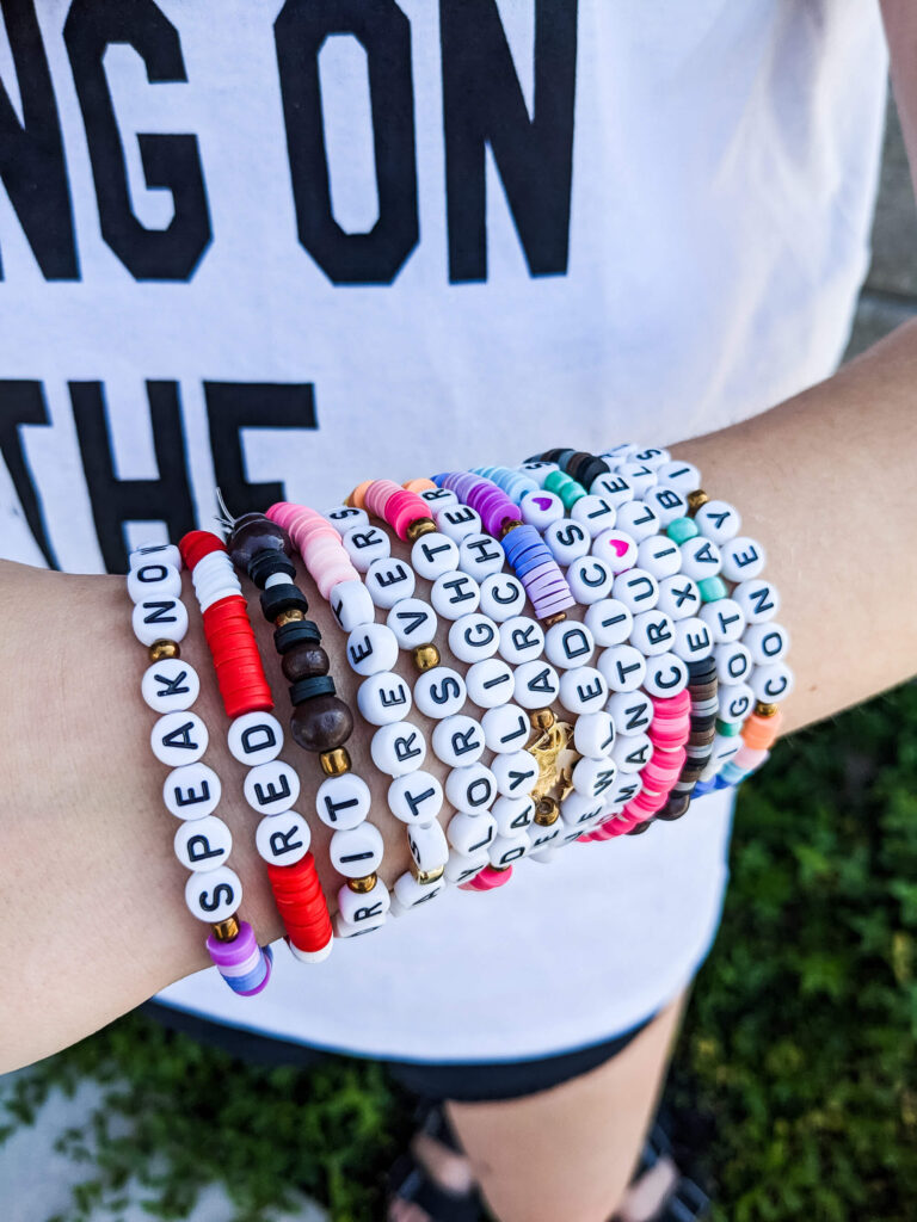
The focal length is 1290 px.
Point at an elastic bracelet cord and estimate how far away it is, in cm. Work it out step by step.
Position in the image: (190, 769)
Edges: (142, 549), (245, 997)
Apparent span = sqrt((245 - 142)^2 + (997 - 549)^2) = 460 px
Real span ≈ 5.7 cm
Distance = focal length * real span / apparent span = 1290 * 5.7 / 460 = 16.0 cm
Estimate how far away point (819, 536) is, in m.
0.182
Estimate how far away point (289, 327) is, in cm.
20.5
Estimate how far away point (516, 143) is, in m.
0.197
